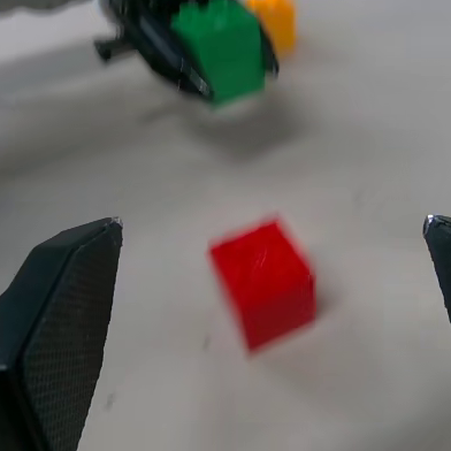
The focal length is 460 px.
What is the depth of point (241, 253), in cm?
16.7
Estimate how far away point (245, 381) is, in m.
0.168
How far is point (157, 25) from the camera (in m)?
0.227
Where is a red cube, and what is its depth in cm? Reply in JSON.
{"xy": [267, 281], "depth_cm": 15.8}
